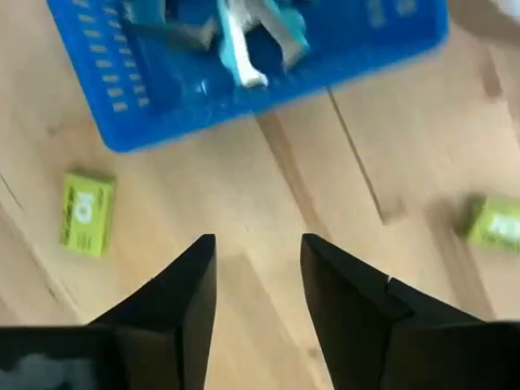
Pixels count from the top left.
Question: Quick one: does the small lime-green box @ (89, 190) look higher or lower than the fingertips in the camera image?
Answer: higher

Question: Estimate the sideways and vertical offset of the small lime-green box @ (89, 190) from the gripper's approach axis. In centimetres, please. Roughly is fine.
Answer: 10 cm left and 2 cm down

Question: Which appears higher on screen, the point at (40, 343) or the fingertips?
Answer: the fingertips

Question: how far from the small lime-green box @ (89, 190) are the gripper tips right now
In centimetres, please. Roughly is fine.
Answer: about 16 cm

